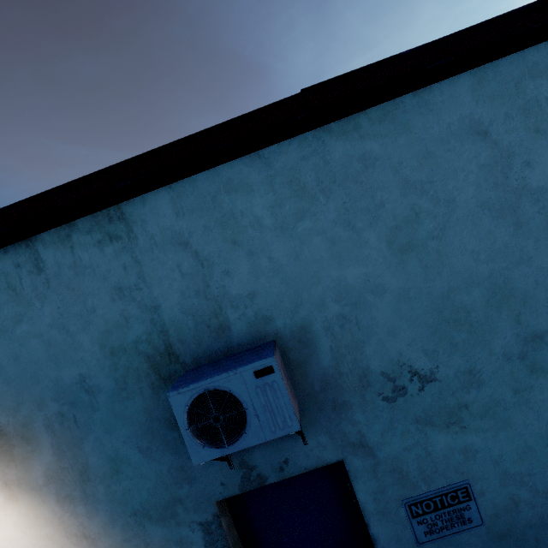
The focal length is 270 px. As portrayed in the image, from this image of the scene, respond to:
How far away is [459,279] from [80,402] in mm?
3281

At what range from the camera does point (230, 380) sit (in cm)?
183

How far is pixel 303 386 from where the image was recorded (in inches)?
88.6

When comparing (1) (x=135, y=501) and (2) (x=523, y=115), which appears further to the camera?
(1) (x=135, y=501)

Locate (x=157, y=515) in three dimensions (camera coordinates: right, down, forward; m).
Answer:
(-0.99, 2.05, 2.33)

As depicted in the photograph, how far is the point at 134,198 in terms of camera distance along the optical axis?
7.29 ft

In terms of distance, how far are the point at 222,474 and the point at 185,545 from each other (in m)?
0.70

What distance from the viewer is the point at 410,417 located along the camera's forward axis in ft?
7.34

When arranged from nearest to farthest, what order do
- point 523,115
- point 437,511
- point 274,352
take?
point 274,352
point 523,115
point 437,511

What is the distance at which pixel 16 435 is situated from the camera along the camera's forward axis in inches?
92.0

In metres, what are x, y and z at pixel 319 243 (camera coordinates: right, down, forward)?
(0.37, -0.24, 2.20)

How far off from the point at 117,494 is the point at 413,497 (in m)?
2.48

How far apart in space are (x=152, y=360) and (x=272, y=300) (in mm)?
1113

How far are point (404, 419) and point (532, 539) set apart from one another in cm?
145

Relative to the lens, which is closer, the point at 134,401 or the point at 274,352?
the point at 274,352

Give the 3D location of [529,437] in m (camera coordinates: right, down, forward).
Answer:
(2.07, 1.32, 2.22)

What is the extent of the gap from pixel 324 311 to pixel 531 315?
1638mm

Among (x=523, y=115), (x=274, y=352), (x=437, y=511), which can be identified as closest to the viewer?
(x=274, y=352)

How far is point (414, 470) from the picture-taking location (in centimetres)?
225

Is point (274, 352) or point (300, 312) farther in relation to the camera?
point (300, 312)

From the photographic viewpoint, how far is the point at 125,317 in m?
2.27

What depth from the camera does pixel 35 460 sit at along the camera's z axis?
234 cm

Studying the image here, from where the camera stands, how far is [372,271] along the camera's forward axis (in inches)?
86.4
